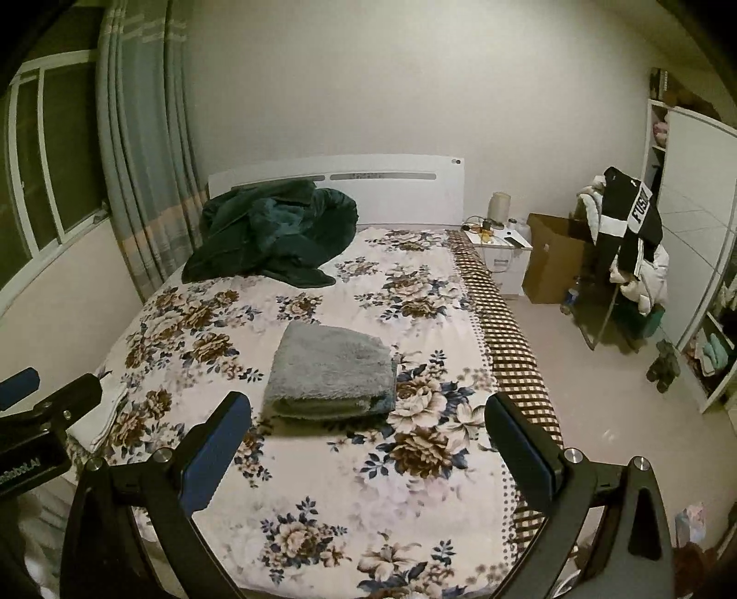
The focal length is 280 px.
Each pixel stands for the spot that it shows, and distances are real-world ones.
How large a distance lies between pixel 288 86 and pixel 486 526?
80.51 inches

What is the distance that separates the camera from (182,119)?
1196 millimetres

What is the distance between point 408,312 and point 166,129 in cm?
169.1

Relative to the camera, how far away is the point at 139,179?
3.375 feet

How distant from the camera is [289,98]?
126.9 centimetres

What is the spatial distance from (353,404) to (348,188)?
1340mm

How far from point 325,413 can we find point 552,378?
3.827ft

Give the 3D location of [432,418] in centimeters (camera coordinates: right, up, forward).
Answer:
(16.9, -27.5, 67.3)

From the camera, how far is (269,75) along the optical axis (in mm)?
1167

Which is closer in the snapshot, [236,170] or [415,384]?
[415,384]

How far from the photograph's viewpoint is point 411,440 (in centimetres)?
63.4

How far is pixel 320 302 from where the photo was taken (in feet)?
3.585

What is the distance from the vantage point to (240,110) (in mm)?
1297

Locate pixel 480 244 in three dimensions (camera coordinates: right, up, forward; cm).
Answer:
(64.0, 36.6, 148.1)

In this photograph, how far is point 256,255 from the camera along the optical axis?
3.973 ft

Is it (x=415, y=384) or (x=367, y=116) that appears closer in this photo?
(x=415, y=384)

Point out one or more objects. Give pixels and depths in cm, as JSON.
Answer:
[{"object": "nightstand", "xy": [500, 255], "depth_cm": 150.0}, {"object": "cardboard box", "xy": [552, 257], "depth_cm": 140.9}]

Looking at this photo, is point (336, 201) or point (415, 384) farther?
point (336, 201)
